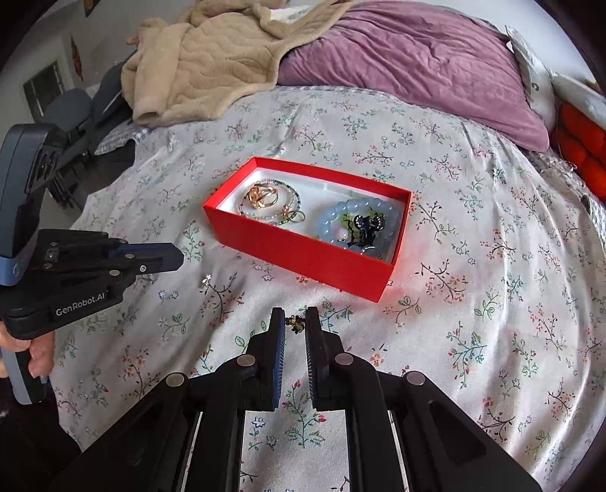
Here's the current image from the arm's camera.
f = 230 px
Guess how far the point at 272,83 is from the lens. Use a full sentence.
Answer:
The point at 272,83 sits 54.7 cm from the camera.
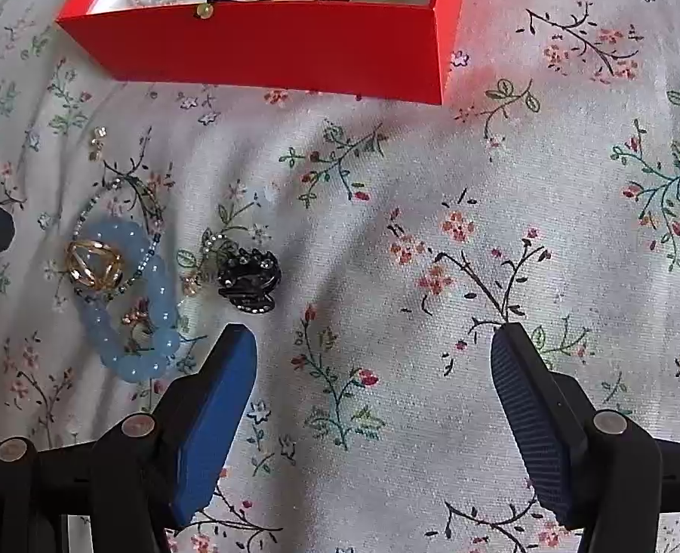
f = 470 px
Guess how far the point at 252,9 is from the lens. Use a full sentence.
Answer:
The point at 252,9 sits 14.0 cm from the camera.
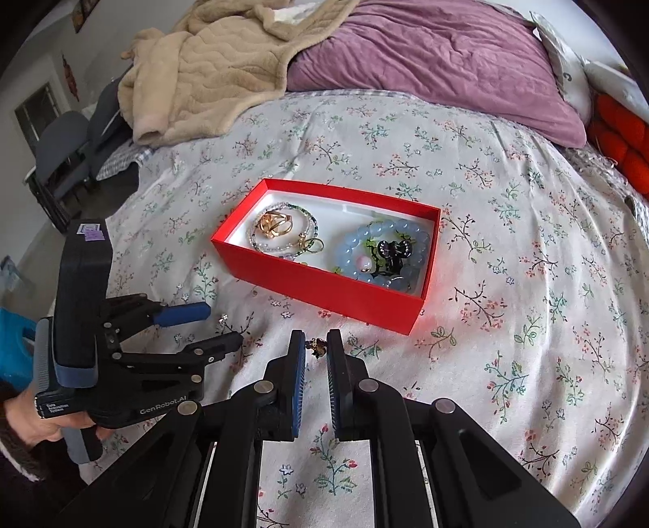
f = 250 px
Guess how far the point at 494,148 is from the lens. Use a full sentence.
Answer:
The point at 494,148 sits 27.1 cm from the camera.
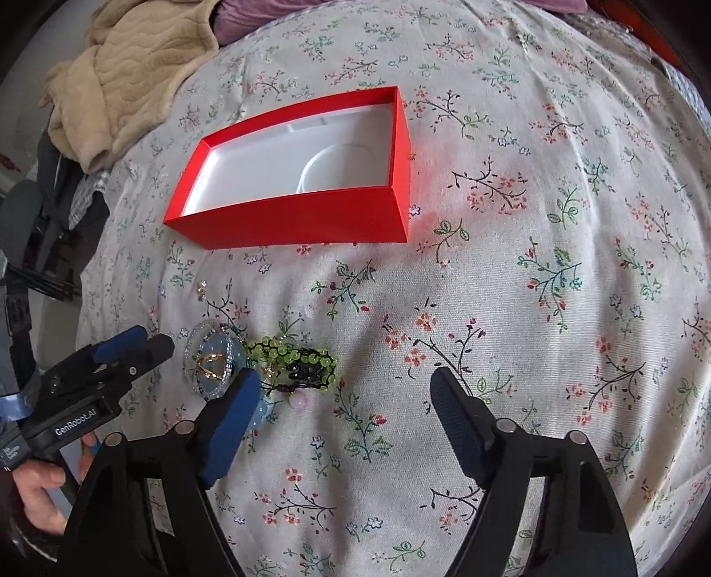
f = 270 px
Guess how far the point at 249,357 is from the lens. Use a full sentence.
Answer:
The point at 249,357 sits 18.3 cm from the camera.
